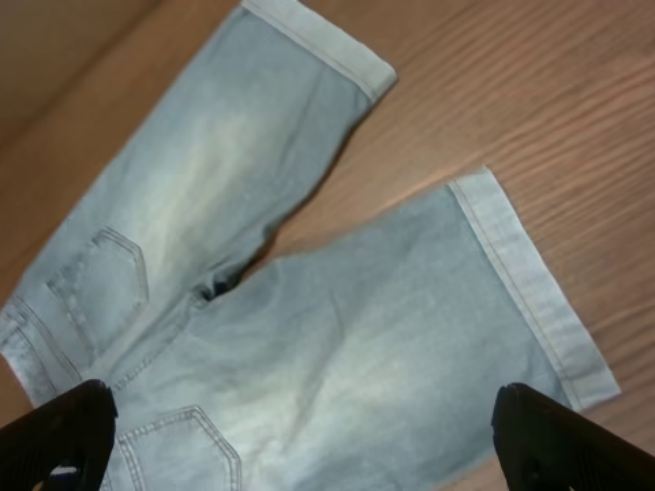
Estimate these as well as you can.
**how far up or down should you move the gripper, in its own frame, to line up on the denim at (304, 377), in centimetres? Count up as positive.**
-20.9

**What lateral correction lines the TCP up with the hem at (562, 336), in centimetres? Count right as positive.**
19.6

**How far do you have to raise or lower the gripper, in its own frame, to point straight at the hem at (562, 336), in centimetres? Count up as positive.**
-13.2

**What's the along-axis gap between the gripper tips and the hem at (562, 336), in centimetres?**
20.5

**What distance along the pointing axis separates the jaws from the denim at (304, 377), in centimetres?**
24.7

